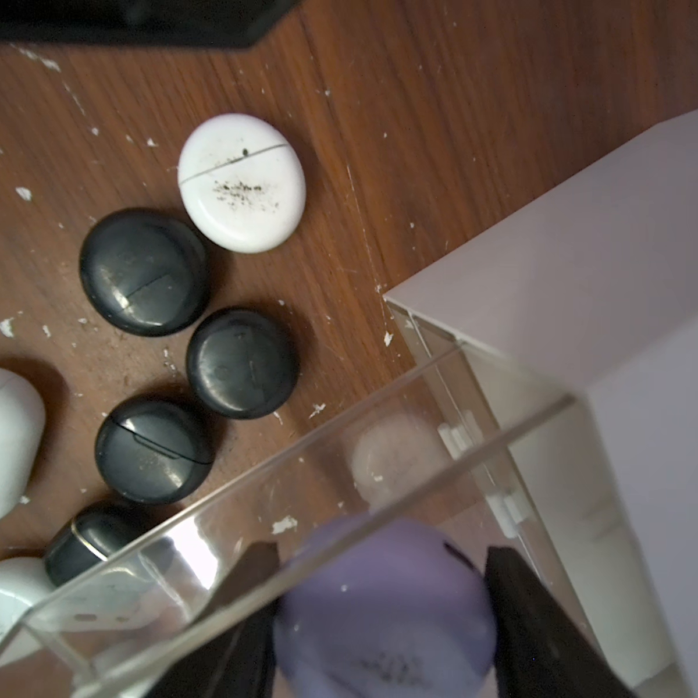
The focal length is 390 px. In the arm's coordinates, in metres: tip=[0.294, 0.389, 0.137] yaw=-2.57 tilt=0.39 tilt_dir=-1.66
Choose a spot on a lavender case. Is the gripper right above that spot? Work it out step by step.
Lavender case: at (388, 611)
Spot straight below the gripper: (371, 573)
Error right in the picture ≈ -0.001 m
Error up in the picture ≈ 0.006 m, after correcting for the viewing angle (in raw pixels, the point is below the landing spot)
Picture right, in the arm's axes = (cos(yaw), sin(yaw)) = (cos(-2.57), sin(-2.57)) = (-0.841, -0.541)
Picture up, in the arm's axes = (-sin(yaw), cos(yaw)) = (0.541, -0.841)
Move = error right × picture right + error up × picture up = -0.001 × (-0.841, -0.541) + 0.006 × (0.541, -0.841) = (0.004, -0.005) m
Goal = tip + move = (0.294, 0.389) + (0.004, -0.005) = (0.298, 0.384) m
Distance to move = √(0.004² + (-0.005)²) = 0.006 m
Lined up (within 0.02 m)? 0.006 < 0.02, so yes
